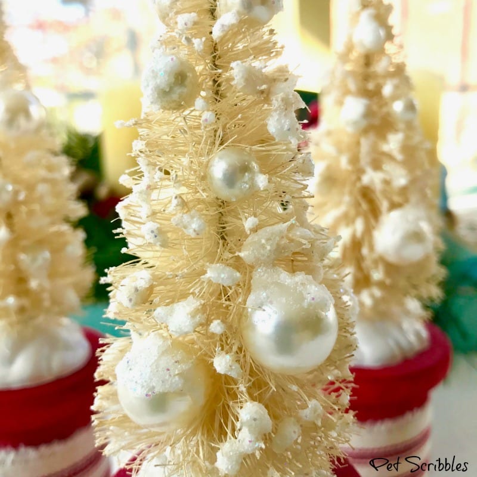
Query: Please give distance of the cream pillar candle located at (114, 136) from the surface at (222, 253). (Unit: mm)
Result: 337 mm
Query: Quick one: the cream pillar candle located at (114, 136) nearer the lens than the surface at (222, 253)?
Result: Nope
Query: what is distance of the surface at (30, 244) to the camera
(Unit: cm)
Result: 47.3 cm
